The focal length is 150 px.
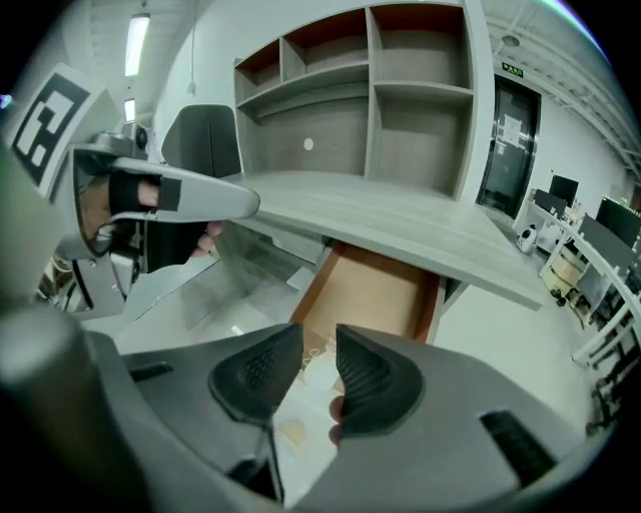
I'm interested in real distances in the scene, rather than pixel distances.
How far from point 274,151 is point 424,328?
87.1 cm

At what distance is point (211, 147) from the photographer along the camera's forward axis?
0.587 meters

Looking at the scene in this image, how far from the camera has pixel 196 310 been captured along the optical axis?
2.425 ft

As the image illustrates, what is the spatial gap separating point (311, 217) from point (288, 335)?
14.1 centimetres

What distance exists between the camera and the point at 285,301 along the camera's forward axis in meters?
0.909

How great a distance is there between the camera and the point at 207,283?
0.762 m

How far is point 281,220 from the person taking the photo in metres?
0.208

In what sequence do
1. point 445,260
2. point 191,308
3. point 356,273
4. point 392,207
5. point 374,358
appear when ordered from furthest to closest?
point 191,308 > point 356,273 > point 392,207 > point 445,260 > point 374,358

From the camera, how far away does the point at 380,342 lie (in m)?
0.075

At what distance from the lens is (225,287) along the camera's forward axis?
2.879ft

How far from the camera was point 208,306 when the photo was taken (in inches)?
31.70

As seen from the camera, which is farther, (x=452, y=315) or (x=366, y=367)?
(x=452, y=315)

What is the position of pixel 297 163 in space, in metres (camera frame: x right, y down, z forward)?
(-0.098, -0.413, 0.640)

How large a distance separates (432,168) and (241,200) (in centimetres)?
54.4

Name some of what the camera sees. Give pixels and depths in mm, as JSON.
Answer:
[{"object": "drawer", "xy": [366, 292], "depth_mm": 256}]

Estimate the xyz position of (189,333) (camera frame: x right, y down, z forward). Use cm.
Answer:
(-83.2, 51.9, 72.5)

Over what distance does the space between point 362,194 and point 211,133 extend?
0.833m

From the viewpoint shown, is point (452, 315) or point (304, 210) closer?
point (304, 210)
